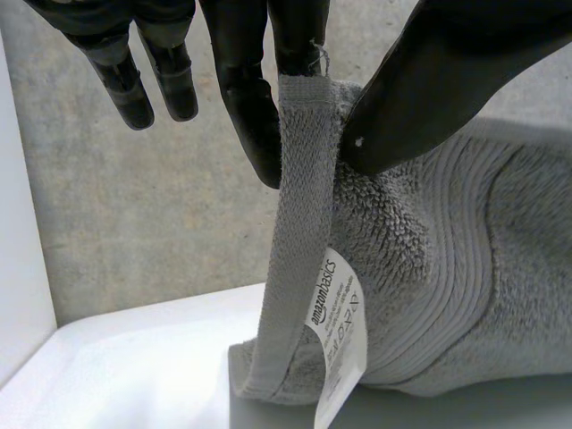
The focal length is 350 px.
Q: how far apart the point at <70, 304> and the point at <198, 193>
Report lengths in cm. Just the number.
A: 30.4
Q: Depth-wise, which is further back, the point at <527, 97> or the point at <137, 194>?
A: point at <527, 97>
Q: Depth of the point at <84, 245> from the viewer (cm)? Just the number.
A: 62.8
Q: how far is it the point at <84, 245> to the point at <527, 97>
Report lengths in cm. Just the number.
A: 106.3
Q: How far back from the lens is the point at <63, 233> (cm)? Just the number.
A: 61.7
Q: I want to know how far the point at <198, 193> is from the camera. Report lengths in cm. Just the number.
A: 67.6
